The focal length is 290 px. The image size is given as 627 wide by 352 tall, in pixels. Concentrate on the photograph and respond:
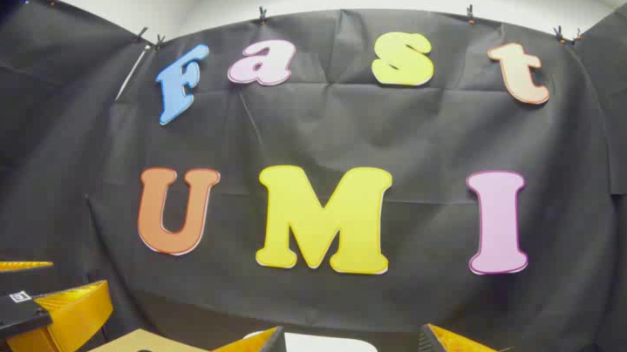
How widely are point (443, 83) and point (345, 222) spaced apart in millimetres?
545

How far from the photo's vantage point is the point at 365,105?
30.06 inches

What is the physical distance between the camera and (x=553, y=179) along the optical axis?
0.542 meters

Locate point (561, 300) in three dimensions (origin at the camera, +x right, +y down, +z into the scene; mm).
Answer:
(674, 371, 457)

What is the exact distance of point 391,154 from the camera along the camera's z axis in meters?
0.710

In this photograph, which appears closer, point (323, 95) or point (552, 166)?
point (552, 166)

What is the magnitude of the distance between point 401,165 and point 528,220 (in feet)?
1.253

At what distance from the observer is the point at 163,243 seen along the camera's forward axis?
0.745m

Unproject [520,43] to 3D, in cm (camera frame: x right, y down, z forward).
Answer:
(68.0, -57.2, 66.3)

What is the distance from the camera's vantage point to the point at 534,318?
48.2 cm

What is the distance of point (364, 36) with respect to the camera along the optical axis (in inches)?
32.86

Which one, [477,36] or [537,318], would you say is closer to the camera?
[537,318]

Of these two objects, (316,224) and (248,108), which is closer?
(316,224)

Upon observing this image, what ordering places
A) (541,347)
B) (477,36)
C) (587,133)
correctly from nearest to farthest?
(541,347)
(587,133)
(477,36)

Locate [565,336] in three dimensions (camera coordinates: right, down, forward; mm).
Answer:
(712, 508, 405)

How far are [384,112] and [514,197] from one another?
1.443 feet

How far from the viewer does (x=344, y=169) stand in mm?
722

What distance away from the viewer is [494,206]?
0.579m

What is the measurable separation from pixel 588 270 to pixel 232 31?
1547mm

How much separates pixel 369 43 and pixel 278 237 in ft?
2.450

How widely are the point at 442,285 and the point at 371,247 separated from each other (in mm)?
213

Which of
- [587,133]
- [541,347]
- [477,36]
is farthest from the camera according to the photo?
[477,36]

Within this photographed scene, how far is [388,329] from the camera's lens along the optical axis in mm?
578
